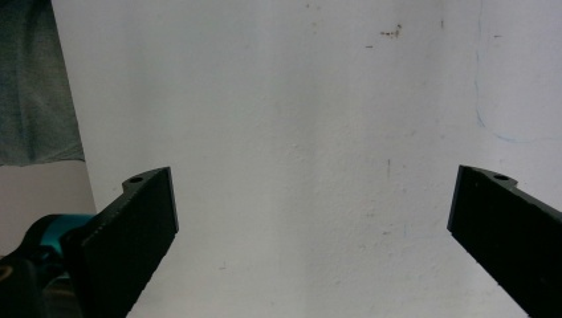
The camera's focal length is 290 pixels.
how far away is the surface at (500,96) from the camera in this shot
Answer in m. Roughly is fine.
=> around 0.21 m
The surface at (157,16) — depth (m)? Roughly is fine.
=> around 0.21 m
Work out how far the surface at (351,45) is from the camera's viewpoint. Answer in m. Roughly is fine.
=> around 0.20 m
The surface at (500,96) to the surface at (351,45), how far (m)? Roughly is fine.
=> around 0.11 m
